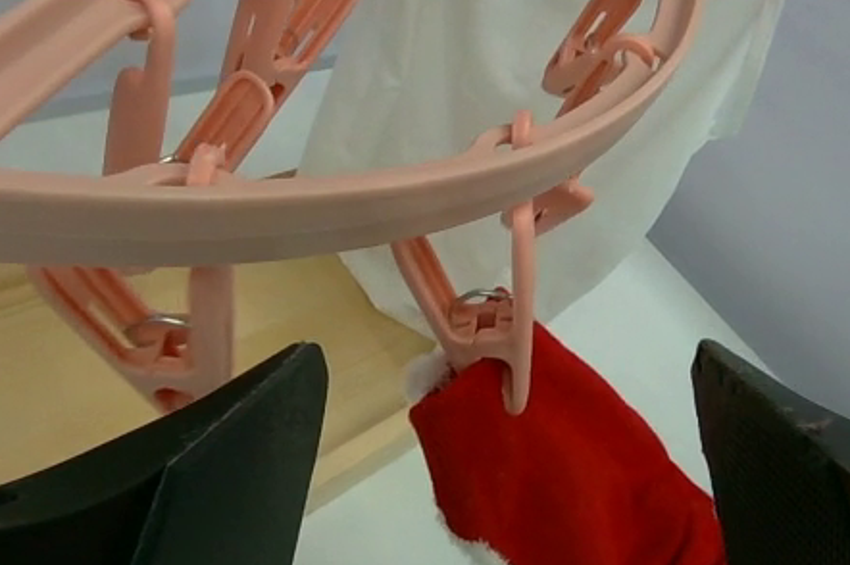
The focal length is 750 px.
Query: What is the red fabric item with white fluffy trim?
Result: Possibly a Santa hat or Christmas stocking
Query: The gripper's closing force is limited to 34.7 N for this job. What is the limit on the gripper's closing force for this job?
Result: The gripper's closing force is limited to 34.7 N.
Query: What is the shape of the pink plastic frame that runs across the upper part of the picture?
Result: The frame is a curved, rounded loop.
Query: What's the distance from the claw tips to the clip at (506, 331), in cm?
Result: Straight-line range from the fingertips to the clip at (506, 331): 1.7 centimeters.
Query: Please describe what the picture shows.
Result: The picture shows a pink plastic hanger with clothespins holding a red fabric item with white trim, with white fabric and a pale wooden object behind it and two dark gripper fingers in the foreground.
